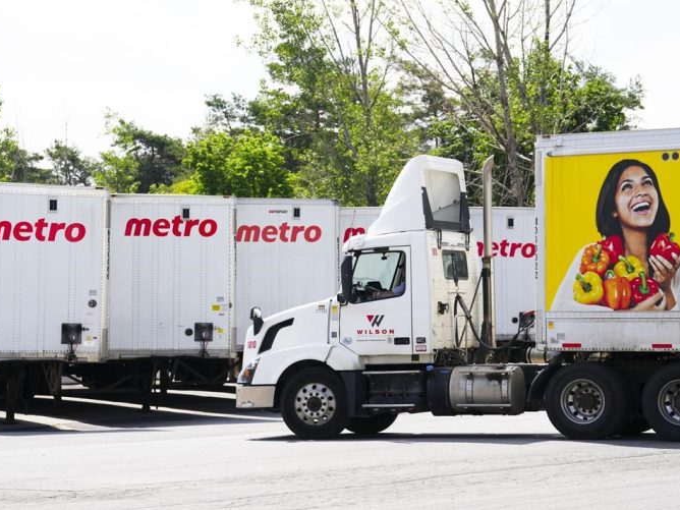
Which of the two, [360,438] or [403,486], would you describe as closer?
[403,486]

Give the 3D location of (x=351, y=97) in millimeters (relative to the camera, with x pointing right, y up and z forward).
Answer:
(469, 6322, 50064)

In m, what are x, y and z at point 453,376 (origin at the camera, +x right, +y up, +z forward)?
(1.56, -1.67, 17.22)

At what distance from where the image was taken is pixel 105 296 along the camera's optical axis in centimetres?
2246

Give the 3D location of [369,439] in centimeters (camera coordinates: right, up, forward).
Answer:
(41, -259, 1755)

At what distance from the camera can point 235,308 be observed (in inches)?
951

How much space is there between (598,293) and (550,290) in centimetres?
65

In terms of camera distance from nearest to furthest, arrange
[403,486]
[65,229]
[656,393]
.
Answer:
[403,486] → [656,393] → [65,229]

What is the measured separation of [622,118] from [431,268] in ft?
121

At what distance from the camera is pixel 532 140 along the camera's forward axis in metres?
39.8

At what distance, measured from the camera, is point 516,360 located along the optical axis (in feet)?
79.4

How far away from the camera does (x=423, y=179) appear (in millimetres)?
17706

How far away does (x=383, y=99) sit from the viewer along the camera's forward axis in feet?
161

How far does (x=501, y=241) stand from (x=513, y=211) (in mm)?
775

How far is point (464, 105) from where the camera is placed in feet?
139

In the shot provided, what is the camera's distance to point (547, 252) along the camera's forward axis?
16679 mm

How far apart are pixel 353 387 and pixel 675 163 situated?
5299 mm

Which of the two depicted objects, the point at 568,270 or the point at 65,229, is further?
the point at 65,229

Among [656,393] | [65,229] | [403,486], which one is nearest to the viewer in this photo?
[403,486]

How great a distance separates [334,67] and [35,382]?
29.5 m

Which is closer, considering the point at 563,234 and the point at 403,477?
the point at 403,477

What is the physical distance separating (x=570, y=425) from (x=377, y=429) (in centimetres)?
362

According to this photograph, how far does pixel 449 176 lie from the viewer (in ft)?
60.5
